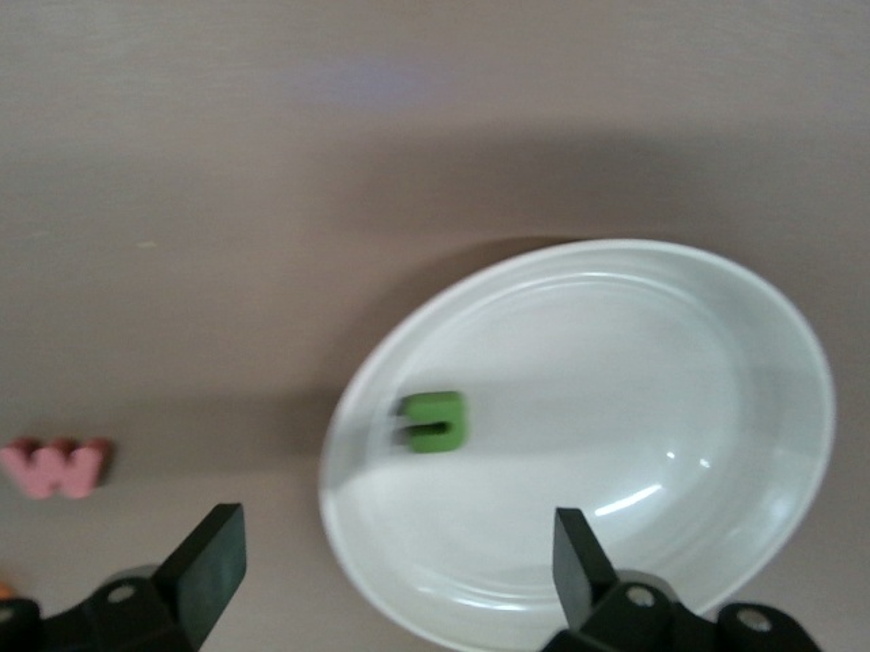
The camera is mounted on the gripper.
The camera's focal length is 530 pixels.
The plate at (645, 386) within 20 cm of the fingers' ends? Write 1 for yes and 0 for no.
1
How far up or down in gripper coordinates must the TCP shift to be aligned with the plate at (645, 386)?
up 3.0 cm
